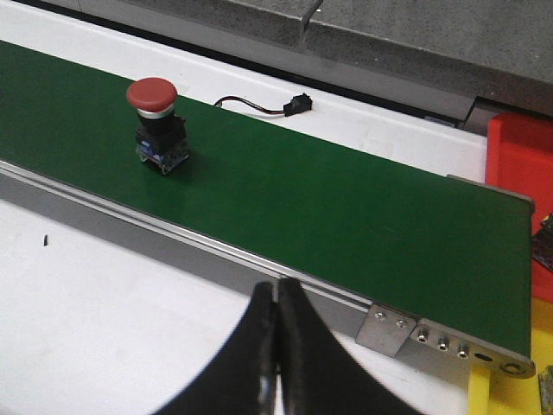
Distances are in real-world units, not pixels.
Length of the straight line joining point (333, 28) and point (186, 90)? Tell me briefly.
The straight-line distance between point (333, 28) and point (186, 90) is 20.4 cm.
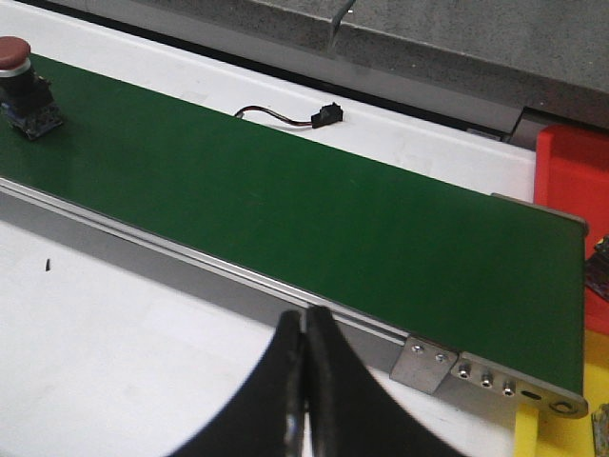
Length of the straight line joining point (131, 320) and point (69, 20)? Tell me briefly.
The straight-line distance between point (131, 320) and point (69, 20) is 48.6 cm.
